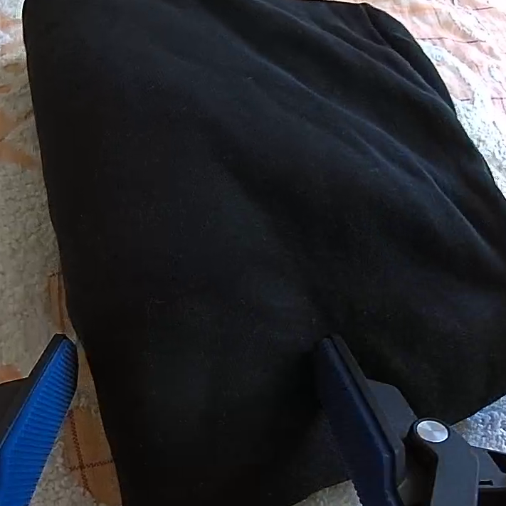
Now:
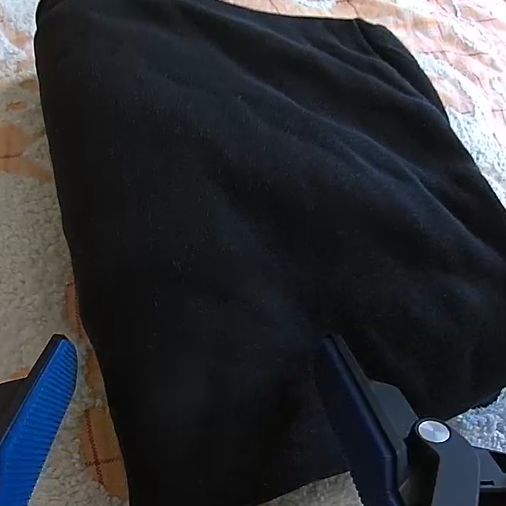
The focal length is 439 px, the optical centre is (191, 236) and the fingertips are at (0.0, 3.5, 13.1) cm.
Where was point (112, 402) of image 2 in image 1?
[103, 402]
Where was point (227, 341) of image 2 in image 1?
[220, 338]
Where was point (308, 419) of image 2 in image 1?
[309, 426]
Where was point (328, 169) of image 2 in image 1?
[344, 161]
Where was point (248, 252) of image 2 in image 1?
[256, 246]
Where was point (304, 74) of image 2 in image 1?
[314, 58]
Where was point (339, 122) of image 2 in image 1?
[353, 112]
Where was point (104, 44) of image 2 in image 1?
[101, 15]
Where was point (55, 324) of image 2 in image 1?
[37, 318]
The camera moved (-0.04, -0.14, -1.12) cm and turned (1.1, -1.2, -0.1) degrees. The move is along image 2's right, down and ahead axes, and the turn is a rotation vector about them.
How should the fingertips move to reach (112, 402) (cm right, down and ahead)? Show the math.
Match in image 1: (103, 402)
Lens distortion: too large to triangulate
Depth ≈ 12.3 cm
Right of the camera ≈ -2.4 cm
Down from the camera ≈ 5.0 cm
Offset = (right, down, depth) - fingertips = (-2.4, 5.0, 12.3) - (0.0, 3.5, 13.1) = (-2.4, 1.5, -0.8) cm
If I closed now, would that point be between the fingertips? maybe
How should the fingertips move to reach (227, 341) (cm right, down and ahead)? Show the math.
Match in image 1: (220, 338)
Lens distortion: small
Without the rotation = (220, 338) rotated by (-1.1, 1.2, 0.1) degrees = (229, 347)
Disparity in y = 347 - 341 = 6 px, too small to triangulate
Depth ≈ 12.0 cm
Right of the camera = (x - centre x) * depth / focal length = (227 - 191) * 12.0 / 439 = 1.0 cm
Down from the camera = (y - centre y) * depth / focal length = (341 - 236) * 12.0 / 439 = 2.9 cm
Offset = (right, down, depth) - fingertips = (1.0, 2.9, 12.0) - (0.0, 3.5, 13.1) = (1.0, -0.6, -1.1) cm
If I closed now, would that point be between the fingertips? yes
